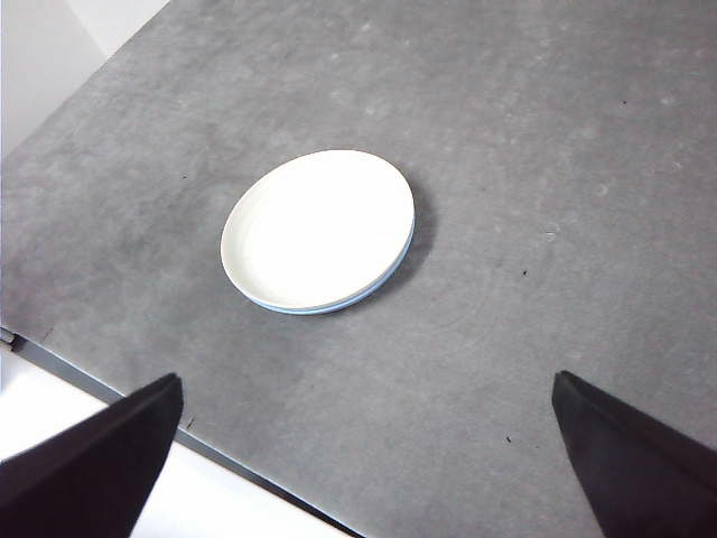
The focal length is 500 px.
Is the distance from the camera to pixel (645, 402) smaller than the distance from the camera to pixel (446, 141)? (Y/N)
Answer: Y
What is the true 3D distance from pixel (446, 141) to pixel (699, 155)? No need to be exact. Answer in a sentence.
Answer: I'd say 0.25 m.
Judging by depth only, is pixel (295, 336) nearer to the viewer than pixel (428, 465)? (Y/N)
Answer: N
What's the camera's distance to pixel (419, 402)? No need to be exact. Answer in a sentence.
Answer: I'd estimate 0.42 m.
Report the point-to-point distance between pixel (428, 465) and pixel (645, 402). No need to be exact. Tell me briefly.
Answer: ~0.17 m
